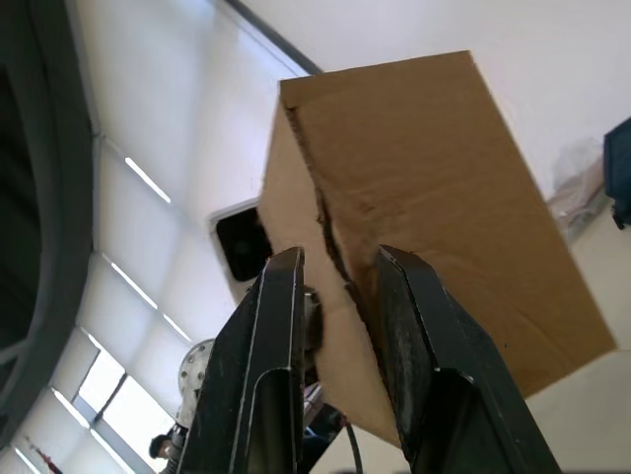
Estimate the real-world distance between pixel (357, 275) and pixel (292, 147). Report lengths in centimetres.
4.3 centimeters or so.
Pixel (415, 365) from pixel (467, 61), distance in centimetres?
The distance is about 10.5 centimeters.
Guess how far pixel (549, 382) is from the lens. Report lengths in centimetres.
10.0 centimeters or so.
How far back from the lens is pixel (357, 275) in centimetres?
Estimated at 9.4 centimeters.
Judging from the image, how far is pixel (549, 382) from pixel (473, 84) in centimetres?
I get 9.1 centimeters.
